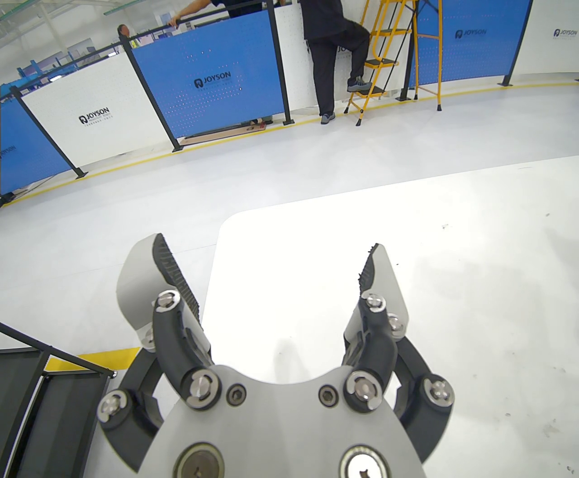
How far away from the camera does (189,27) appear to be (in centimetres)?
188.5

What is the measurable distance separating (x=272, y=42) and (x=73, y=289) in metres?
2.69

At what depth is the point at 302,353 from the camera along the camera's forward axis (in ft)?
0.83

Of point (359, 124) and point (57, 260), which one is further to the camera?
point (359, 124)

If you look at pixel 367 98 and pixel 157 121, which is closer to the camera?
pixel 367 98

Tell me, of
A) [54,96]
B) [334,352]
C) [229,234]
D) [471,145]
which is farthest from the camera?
[54,96]

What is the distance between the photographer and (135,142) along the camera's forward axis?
2.47 metres

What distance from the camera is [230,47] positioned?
2.01 m

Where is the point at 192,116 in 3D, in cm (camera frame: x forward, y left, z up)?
(238.0, 100.9, 144.6)

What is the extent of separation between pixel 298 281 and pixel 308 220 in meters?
0.13

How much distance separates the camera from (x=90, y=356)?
1027 millimetres

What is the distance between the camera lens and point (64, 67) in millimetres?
1907

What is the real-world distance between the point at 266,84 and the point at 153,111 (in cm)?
126.5

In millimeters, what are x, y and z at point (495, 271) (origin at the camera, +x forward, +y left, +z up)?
(274, -286, -36)

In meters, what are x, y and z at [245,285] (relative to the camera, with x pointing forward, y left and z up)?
(0.330, 0.054, -0.062)

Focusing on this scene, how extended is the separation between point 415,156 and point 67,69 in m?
3.40

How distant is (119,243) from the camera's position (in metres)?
1.57

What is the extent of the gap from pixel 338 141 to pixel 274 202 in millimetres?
1009

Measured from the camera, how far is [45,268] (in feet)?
4.99

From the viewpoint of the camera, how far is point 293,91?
237.5 cm

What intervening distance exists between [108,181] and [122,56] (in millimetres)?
1256

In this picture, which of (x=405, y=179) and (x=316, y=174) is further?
(x=316, y=174)

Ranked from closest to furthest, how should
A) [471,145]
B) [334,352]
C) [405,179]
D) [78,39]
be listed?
1. [334,352]
2. [405,179]
3. [471,145]
4. [78,39]
